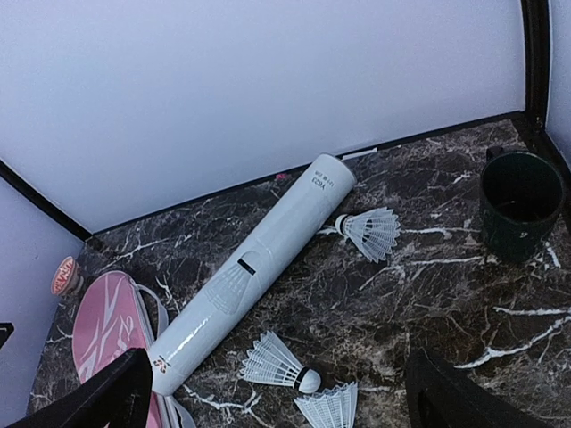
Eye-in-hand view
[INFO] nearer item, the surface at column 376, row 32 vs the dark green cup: dark green cup
